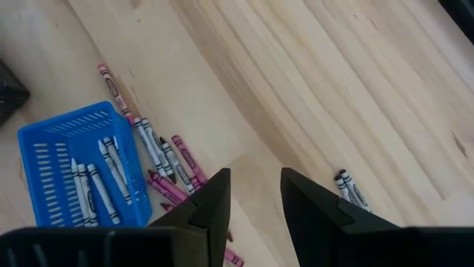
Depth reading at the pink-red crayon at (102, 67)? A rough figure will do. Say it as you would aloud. three hundred seventeen millimetres
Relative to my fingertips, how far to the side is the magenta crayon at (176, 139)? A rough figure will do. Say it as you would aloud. left eighty-four millimetres
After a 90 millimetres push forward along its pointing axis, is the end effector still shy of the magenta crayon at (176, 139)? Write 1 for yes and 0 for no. 1
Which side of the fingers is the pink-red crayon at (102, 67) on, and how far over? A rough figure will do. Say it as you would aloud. left one hundred eighty-six millimetres
